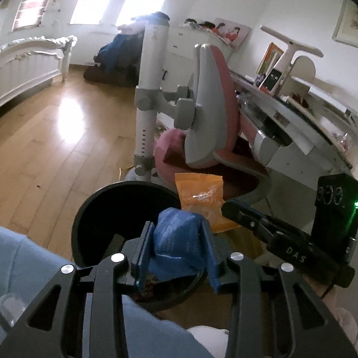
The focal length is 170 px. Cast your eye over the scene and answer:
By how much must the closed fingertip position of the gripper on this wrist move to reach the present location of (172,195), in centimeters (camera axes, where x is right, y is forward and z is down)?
(-1.2, 27.0, 0.1)

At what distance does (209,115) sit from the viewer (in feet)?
1.421

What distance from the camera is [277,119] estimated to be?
1.017ft

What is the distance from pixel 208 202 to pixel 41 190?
901 millimetres

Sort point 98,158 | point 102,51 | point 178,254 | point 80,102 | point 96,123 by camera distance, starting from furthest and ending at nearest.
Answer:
point 102,51, point 80,102, point 96,123, point 98,158, point 178,254

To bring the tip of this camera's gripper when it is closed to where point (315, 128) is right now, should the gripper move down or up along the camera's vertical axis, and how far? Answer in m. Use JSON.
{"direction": "up", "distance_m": 0.133}

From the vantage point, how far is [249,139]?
35.3 cm

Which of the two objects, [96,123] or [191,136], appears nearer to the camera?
[191,136]

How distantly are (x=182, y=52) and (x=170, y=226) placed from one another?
220.7 centimetres

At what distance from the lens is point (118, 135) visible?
4.154 feet

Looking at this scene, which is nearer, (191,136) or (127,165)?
(191,136)

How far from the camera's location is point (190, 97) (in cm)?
61.2

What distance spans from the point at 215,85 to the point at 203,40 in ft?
5.685

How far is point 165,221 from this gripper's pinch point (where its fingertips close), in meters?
0.025

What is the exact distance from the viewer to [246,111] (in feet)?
1.230

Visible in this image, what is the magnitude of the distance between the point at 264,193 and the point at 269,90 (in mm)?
644

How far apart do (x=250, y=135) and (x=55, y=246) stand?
813mm

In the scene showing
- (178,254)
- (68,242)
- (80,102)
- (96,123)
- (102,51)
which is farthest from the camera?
(102,51)

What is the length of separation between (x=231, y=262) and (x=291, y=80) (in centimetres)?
102.6

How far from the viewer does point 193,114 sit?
1.516 ft

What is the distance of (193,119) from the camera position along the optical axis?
1.604 ft

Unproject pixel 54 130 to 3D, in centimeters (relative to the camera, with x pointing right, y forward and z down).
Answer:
(-98.0, 102.6, -39.7)

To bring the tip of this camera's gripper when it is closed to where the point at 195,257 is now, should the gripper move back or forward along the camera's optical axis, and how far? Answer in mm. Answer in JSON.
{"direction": "back", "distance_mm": 34}

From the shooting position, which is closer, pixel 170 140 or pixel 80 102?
pixel 170 140

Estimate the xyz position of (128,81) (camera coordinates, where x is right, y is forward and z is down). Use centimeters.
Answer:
(-73.3, 211.9, -144.2)

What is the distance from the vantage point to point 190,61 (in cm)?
167.9

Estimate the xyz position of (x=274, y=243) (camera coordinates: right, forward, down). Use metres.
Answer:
(0.081, 0.119, 0.053)
